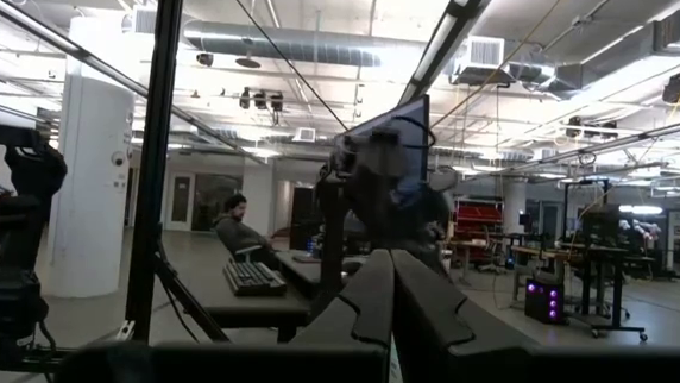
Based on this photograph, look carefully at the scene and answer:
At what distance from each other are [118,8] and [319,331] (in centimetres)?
473.4

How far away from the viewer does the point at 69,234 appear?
3.75 meters

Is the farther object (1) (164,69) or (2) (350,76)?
(2) (350,76)

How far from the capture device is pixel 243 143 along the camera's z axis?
575.3 centimetres

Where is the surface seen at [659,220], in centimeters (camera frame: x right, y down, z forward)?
(476.6, 43.4, 552.4)

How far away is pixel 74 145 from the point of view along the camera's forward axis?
3783 mm

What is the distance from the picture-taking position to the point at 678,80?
149.61 inches

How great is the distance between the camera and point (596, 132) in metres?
5.31

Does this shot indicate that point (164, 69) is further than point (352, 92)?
No

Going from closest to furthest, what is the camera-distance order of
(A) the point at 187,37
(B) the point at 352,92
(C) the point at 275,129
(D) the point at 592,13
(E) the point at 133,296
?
(E) the point at 133,296
(D) the point at 592,13
(A) the point at 187,37
(B) the point at 352,92
(C) the point at 275,129

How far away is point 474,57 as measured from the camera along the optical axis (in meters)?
3.61

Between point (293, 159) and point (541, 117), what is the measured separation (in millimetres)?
3607

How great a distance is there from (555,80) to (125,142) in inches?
179.19

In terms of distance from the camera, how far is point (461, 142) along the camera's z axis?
5678mm

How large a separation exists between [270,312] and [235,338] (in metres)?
0.11

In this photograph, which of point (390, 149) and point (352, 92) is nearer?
point (390, 149)

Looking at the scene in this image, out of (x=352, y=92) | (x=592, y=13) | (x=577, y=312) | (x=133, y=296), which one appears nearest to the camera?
(x=133, y=296)

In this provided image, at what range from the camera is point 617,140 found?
17.240 feet

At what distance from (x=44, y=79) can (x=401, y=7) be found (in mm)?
4463

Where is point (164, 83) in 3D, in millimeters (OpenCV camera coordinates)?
(-344, -211, 771)

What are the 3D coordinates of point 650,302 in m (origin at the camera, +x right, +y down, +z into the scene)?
(4.253, 1.519, 5.044)

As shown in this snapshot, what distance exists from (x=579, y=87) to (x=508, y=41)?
96.5cm

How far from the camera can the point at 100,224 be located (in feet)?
12.70
